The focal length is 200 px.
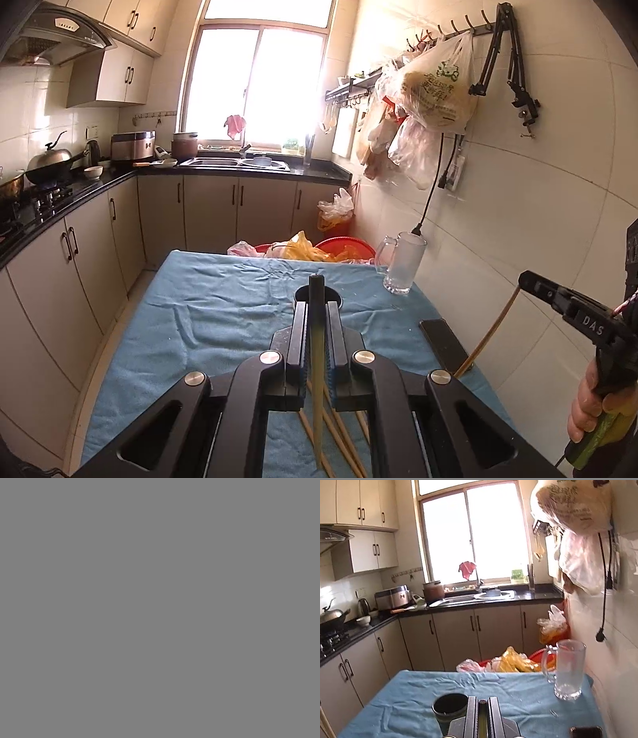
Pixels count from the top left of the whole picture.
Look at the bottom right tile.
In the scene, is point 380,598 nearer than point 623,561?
No

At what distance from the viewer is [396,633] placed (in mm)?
1705

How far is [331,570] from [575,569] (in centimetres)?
199.1

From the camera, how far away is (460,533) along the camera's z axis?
213.3 centimetres

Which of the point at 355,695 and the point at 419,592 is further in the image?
the point at 419,592

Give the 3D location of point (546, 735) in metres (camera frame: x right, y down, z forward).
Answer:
(0.154, 0.275, 0.363)

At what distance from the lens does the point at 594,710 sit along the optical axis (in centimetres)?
40.6

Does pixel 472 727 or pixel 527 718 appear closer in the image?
pixel 472 727

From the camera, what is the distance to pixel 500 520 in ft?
6.592

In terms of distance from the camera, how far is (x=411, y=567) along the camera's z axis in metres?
2.213

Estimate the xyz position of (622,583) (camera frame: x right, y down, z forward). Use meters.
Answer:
(0.418, -0.100, 0.482)

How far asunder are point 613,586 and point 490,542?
170.2 centimetres

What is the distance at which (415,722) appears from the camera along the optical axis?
45.5cm

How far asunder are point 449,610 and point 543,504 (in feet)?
4.047

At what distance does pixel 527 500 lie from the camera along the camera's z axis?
1.819 m

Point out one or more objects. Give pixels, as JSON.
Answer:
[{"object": "dark holder cup", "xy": [449, 709]}]

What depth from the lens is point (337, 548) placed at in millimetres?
1498

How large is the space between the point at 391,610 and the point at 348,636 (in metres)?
0.504
